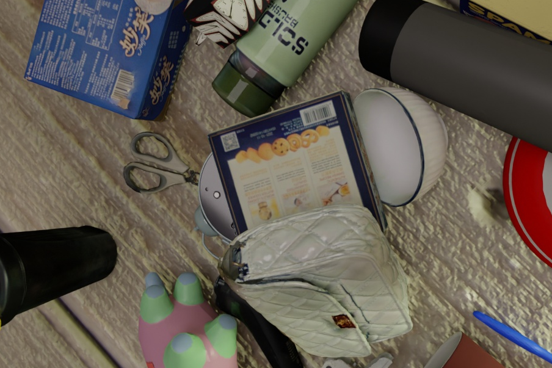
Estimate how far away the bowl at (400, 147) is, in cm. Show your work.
Opposite edges: (381, 87), (415, 200)
Actual span: about 11.7 cm
Span in the image = sqrt((415 - 381)^2 + (200 - 87)^2) = 118 px
Focal length: about 560 px
Depth = focal length * actual span / span in the image = 560 * 11.7 / 118 = 55.5 cm
